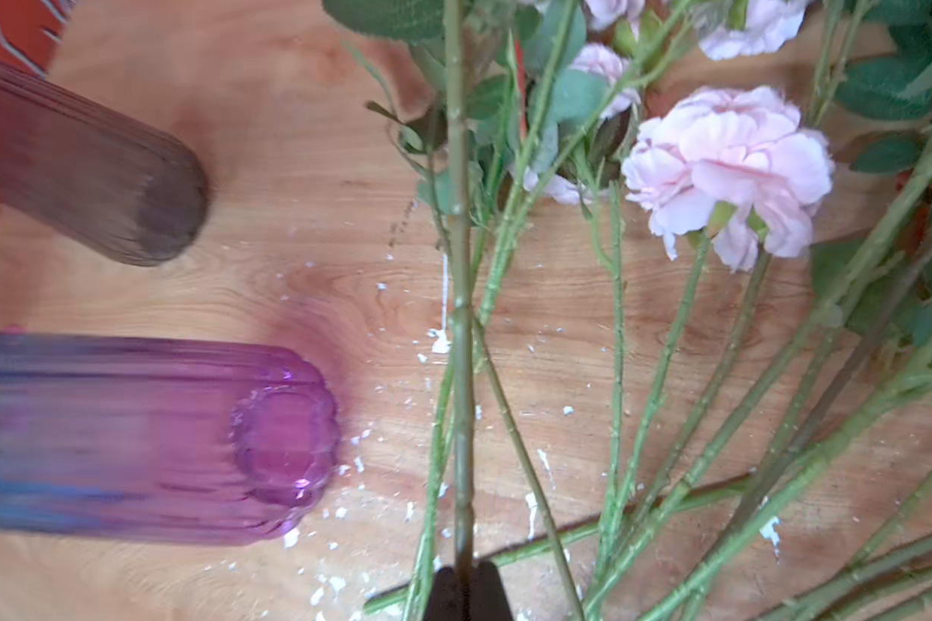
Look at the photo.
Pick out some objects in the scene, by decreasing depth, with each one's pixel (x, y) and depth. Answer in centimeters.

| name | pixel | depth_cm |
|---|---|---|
| pink artificial flower | [599, 60] | 24.9 |
| pink artificial flower | [748, 156] | 19.2 |

